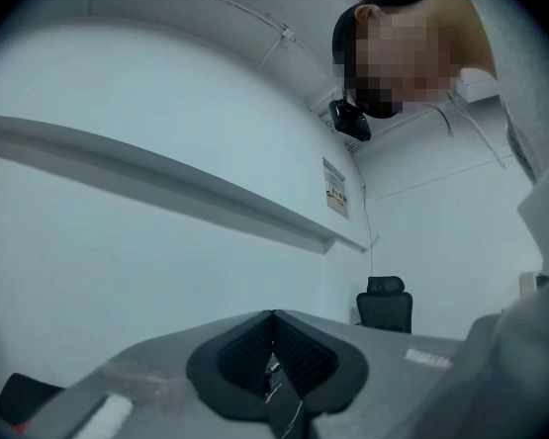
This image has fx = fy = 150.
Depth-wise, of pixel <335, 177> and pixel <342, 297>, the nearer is pixel <342, 297>.
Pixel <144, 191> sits 0.526 meters from the camera.
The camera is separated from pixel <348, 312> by 1.067 meters.
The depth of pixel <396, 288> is 0.962 meters.
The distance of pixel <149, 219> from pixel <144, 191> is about 0.132 meters.
